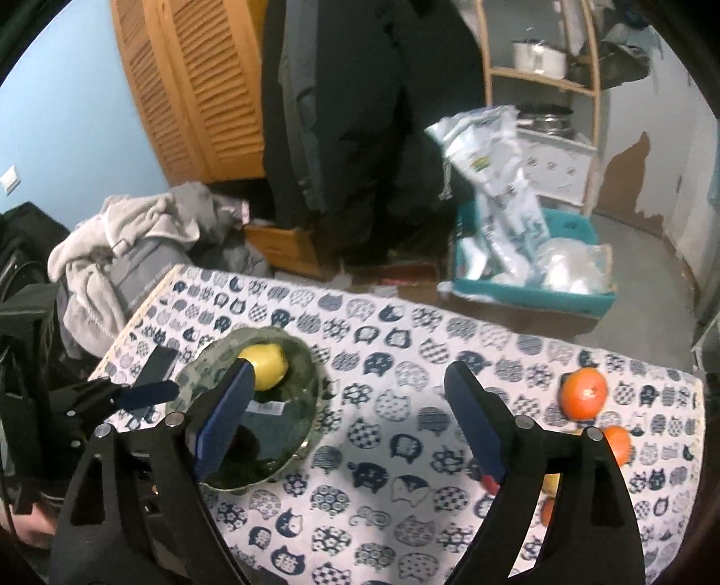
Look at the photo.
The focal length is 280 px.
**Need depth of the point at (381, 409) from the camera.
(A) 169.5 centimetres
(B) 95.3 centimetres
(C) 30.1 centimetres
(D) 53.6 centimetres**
C

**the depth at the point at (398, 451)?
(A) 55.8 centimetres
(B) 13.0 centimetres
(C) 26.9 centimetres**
C

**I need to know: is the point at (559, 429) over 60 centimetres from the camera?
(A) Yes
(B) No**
B

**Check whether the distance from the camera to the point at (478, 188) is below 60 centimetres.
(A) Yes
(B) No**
A

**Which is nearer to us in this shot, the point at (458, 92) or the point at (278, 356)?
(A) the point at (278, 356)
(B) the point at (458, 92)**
A

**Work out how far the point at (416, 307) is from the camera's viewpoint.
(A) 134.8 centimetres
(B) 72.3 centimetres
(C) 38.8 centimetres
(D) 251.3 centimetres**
C

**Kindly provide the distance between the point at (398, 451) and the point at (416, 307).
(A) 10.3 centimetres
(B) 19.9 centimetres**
B

